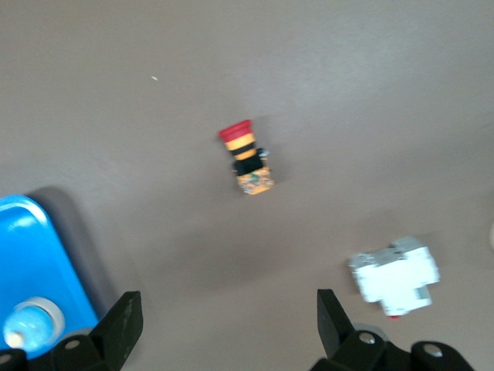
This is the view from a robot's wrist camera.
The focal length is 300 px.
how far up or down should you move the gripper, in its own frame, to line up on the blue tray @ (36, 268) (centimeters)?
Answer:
down: 7.3 centimetres
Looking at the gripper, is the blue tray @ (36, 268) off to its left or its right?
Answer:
left
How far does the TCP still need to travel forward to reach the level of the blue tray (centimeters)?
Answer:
22.0 centimetres
